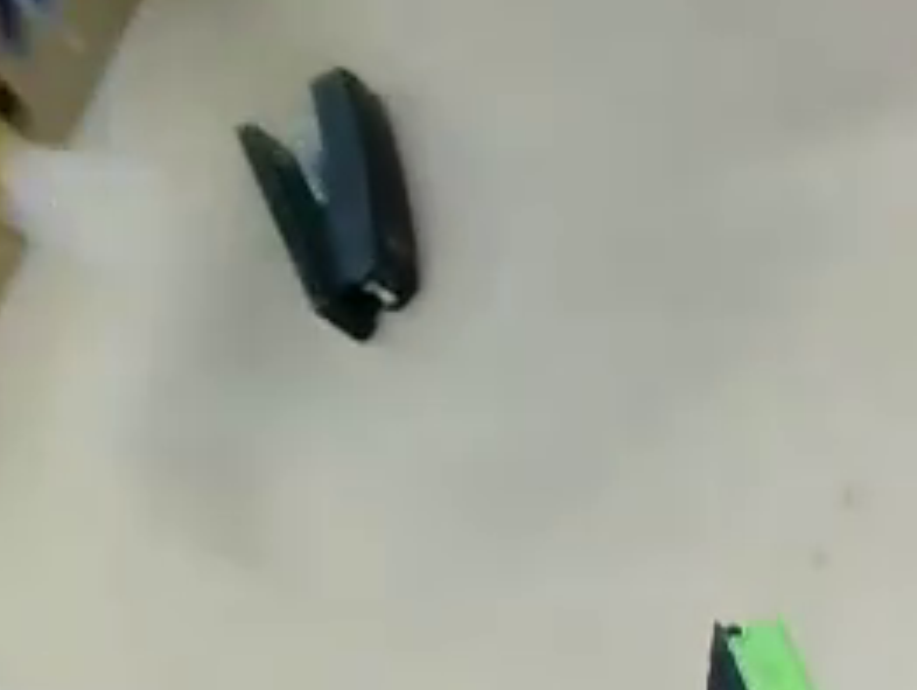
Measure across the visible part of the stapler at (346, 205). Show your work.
Real span ≈ 5.5 cm
Edges: (278, 236), (403, 181)
Span in pixels = √((403 - 278)² + (236 - 181)²) = 137 px
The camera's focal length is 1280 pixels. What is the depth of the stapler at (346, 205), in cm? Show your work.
Depth = focal length · real span / span in pixels = 1280 · 5.5 / 137 = 51.4 cm
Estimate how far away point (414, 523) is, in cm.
45.5
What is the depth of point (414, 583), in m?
0.445
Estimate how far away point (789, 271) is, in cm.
39.0
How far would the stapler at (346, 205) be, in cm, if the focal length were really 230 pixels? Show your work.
Depth = focal length · real span / span in pixels = 230 · 5.5 / 137 = 9.2 cm
